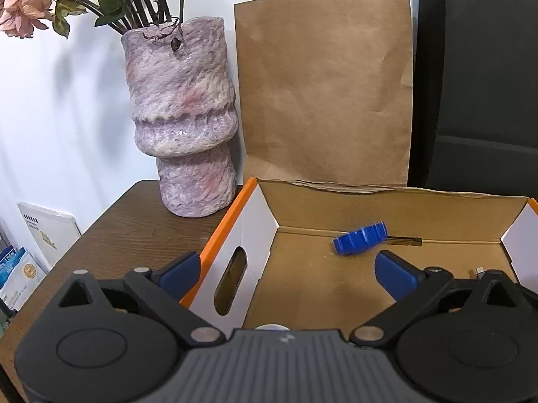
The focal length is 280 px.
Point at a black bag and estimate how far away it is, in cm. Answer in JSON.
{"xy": [501, 89], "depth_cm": 20.5}
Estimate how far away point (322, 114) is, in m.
0.30
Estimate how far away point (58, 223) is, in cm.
62.9
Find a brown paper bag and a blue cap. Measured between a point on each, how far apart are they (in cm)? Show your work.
Brown paper bag: pixel (326, 61), depth ~ 27.5 cm
Blue cap: pixel (355, 242), depth ~ 26.9 cm
Gap in the image plane ~ 19.0 cm
Depth gap = 27.5 - 26.9 = 0.6 cm
Total distance = sqrt(gap in the image plane**2 + depth gap**2) = sqrt(19.0**2 + 0.6**2) = 19.0 cm
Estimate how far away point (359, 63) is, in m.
0.27
